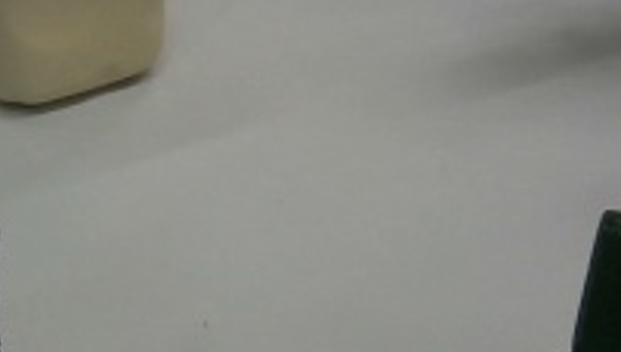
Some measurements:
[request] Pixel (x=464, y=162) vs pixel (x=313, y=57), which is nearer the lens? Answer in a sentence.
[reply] Pixel (x=464, y=162) is in front.
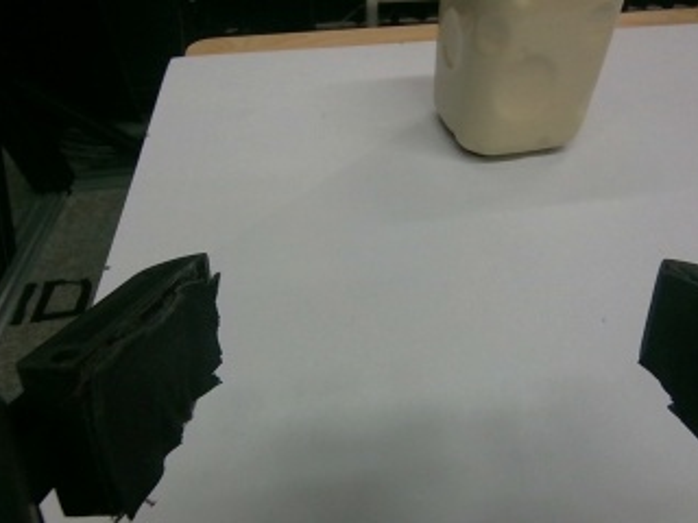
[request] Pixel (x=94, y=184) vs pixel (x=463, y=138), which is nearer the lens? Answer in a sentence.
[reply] Pixel (x=463, y=138) is in front.
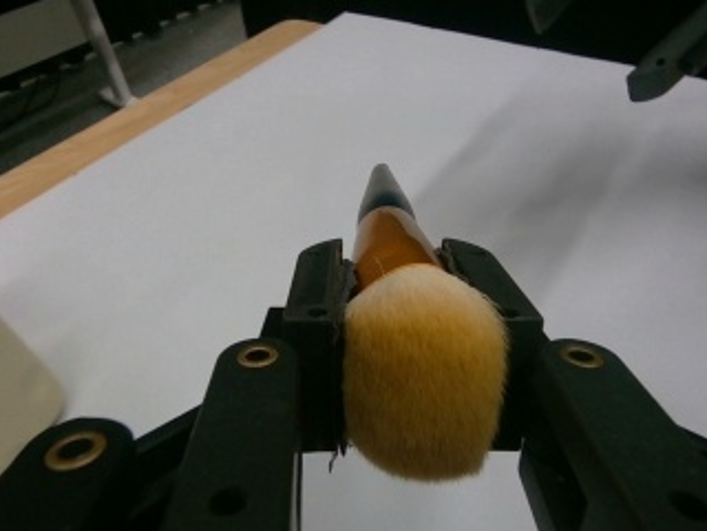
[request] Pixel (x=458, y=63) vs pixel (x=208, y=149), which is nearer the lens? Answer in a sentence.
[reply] Pixel (x=208, y=149) is in front.
